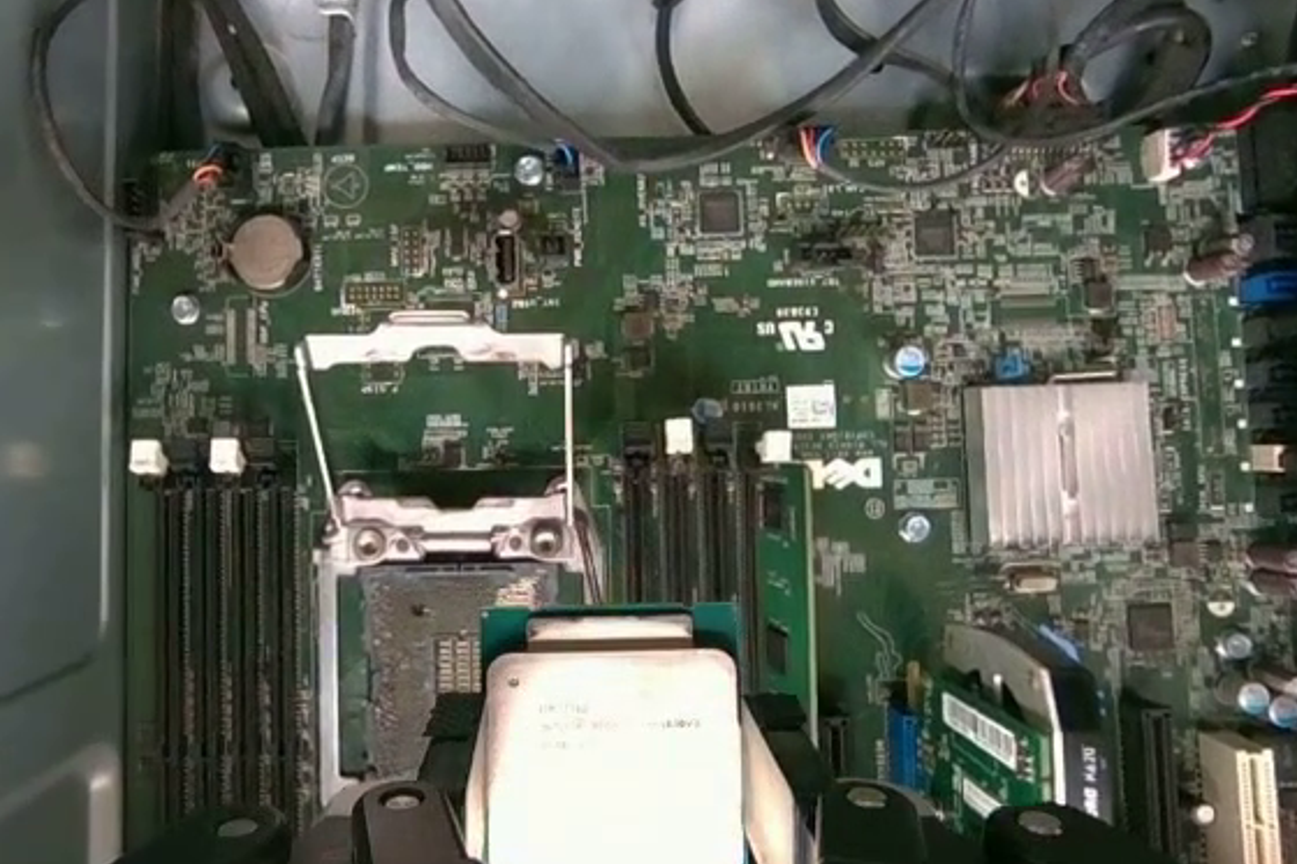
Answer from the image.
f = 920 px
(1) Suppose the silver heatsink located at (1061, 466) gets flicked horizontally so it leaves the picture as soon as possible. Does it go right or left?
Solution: Right.
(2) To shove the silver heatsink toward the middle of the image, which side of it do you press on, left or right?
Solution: Right.
